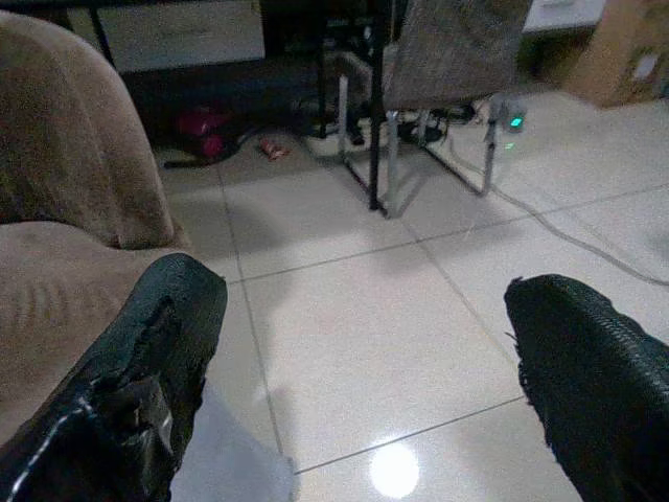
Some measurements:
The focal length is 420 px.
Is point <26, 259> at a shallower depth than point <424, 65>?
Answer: Yes.
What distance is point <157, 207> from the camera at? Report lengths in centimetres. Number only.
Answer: 71.1
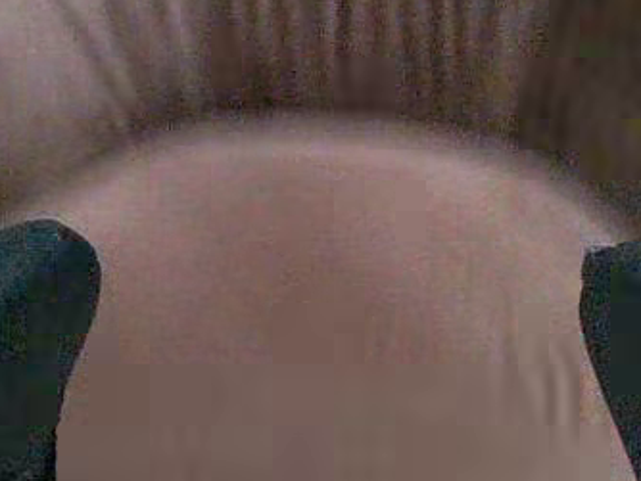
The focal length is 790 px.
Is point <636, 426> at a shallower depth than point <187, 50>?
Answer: Yes.
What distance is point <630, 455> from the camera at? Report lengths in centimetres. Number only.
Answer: 9.4
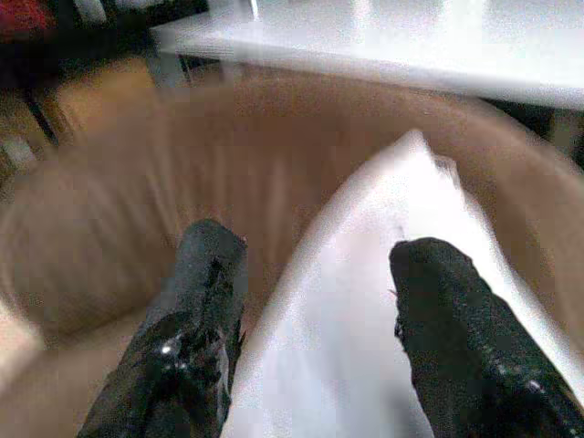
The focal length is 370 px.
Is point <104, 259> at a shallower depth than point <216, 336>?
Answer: No.
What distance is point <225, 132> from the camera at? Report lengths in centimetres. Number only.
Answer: 54.1
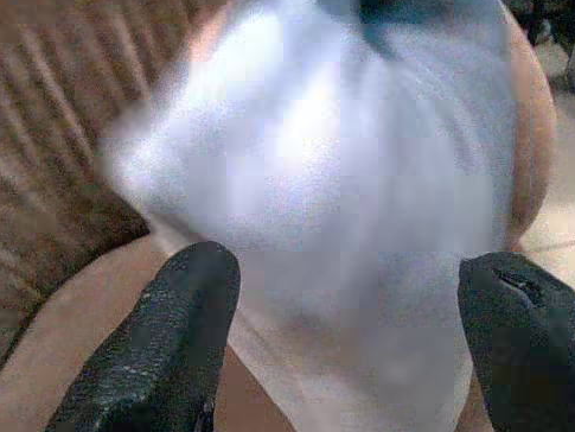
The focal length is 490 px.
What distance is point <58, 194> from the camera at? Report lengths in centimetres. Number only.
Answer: 62.4
